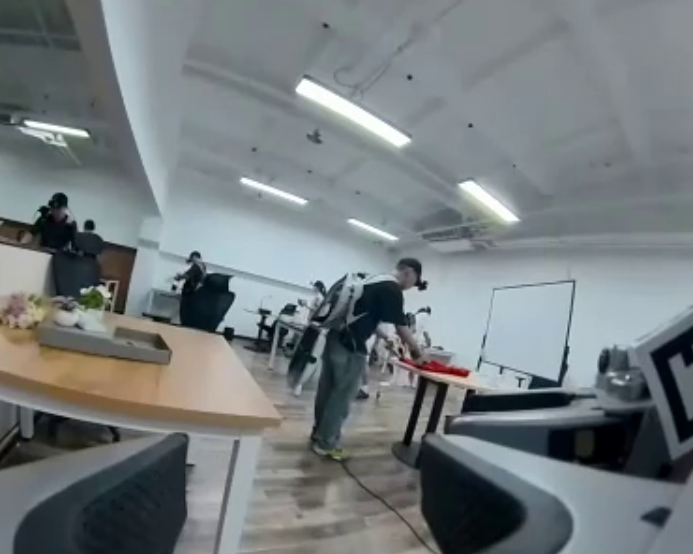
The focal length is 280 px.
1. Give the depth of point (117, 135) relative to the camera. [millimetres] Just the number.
1942
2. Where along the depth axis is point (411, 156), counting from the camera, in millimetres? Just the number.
4111
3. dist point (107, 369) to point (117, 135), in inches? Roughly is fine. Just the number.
102
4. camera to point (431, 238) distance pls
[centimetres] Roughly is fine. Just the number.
600
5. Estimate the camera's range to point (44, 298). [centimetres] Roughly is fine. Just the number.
88
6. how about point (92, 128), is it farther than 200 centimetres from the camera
Yep.
